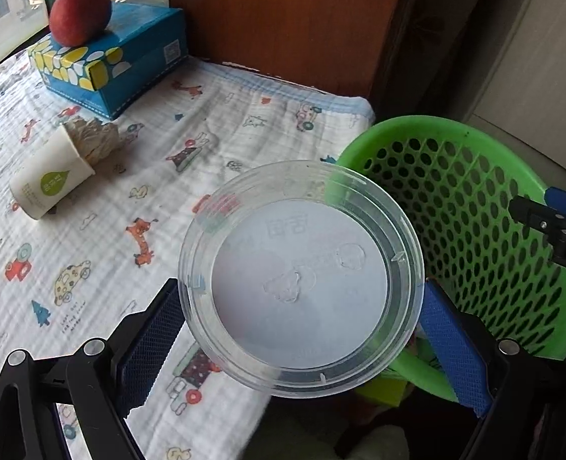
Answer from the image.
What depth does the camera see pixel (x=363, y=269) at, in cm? 12cm
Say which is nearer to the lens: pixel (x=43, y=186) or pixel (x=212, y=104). pixel (x=43, y=186)
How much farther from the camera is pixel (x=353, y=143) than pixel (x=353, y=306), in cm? 12cm
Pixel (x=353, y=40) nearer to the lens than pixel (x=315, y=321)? no
